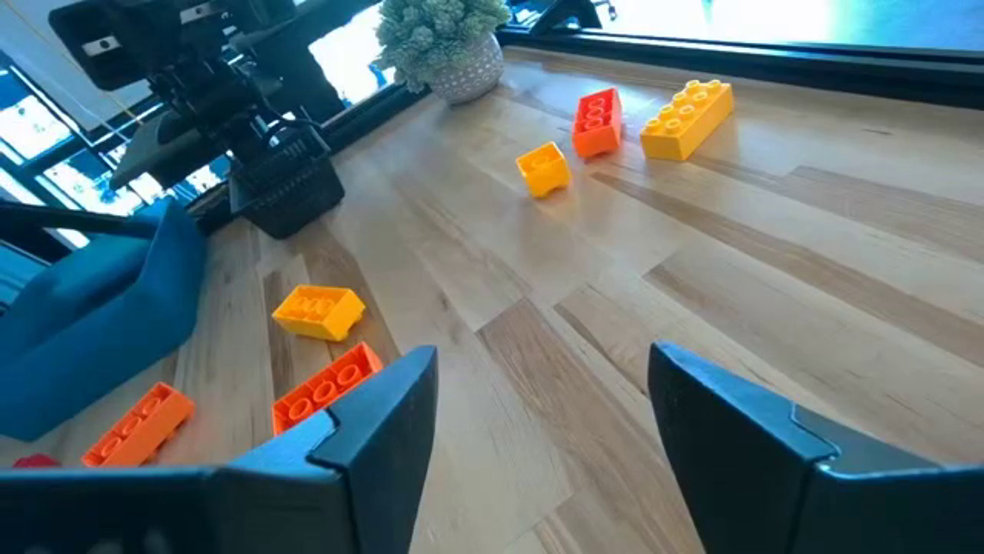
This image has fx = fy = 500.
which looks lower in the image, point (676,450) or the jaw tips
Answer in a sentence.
Point (676,450) is lower in the image.

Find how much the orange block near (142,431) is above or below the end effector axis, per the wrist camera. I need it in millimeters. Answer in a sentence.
In the wrist camera image, the vertical offset of the orange block near (142,431) from the gripper's pointing line is 159 mm down.

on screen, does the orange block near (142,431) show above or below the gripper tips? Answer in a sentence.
The orange block near (142,431) appears below the gripper tips in the 2D image.

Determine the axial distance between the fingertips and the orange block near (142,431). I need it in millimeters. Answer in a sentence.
The approach-axis offset between the TCP and the orange block near (142,431) is 179 mm.

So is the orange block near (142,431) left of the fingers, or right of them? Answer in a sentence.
The lateral correction needed for the orange block near (142,431) is to the left.

